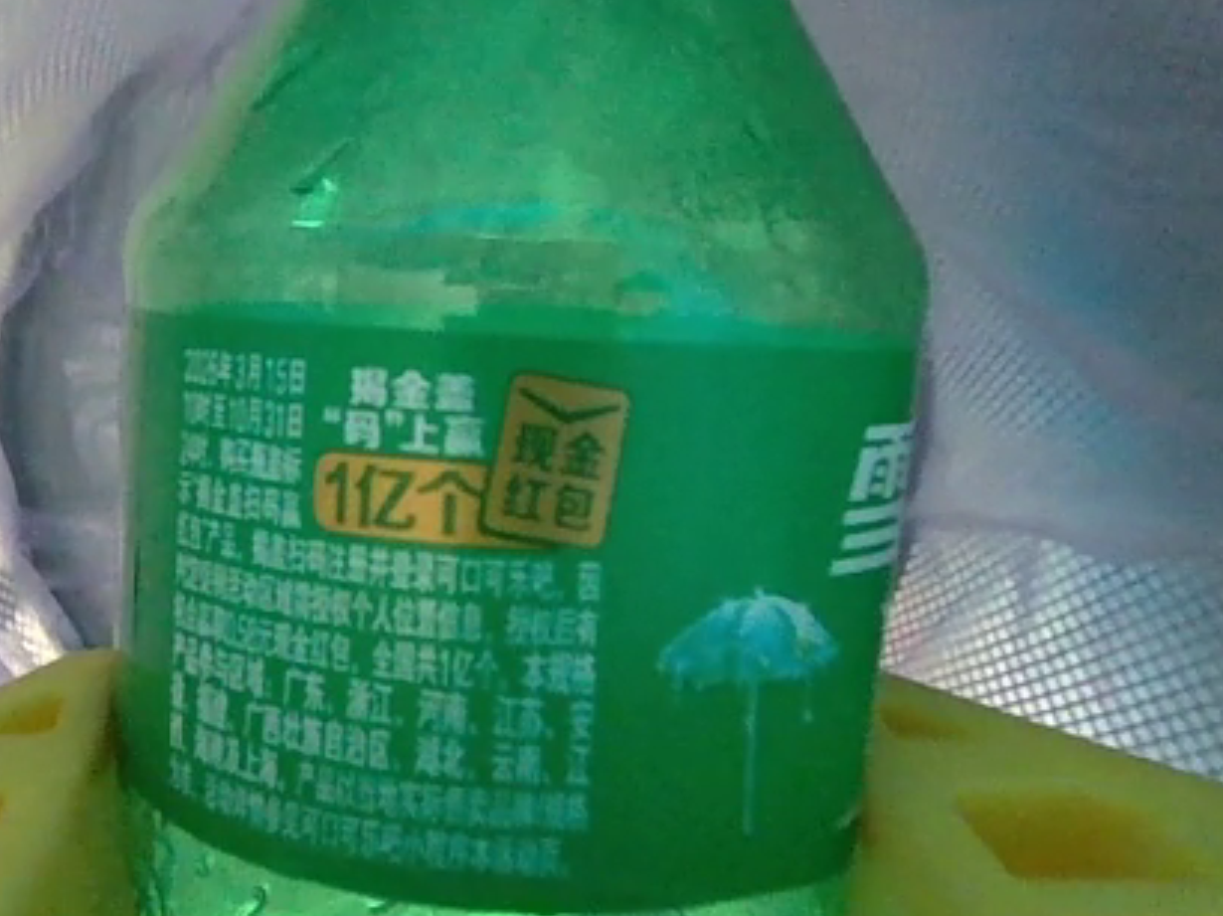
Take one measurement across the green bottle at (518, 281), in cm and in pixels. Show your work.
True span: about 4.9 cm
Opposite edges: (131, 273), (922, 290)
Apparent span = sqrt((922 - 131)^2 + (290 - 273)^2) = 791 px
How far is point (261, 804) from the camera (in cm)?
6.5
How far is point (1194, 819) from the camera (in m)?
0.066
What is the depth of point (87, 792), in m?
0.070
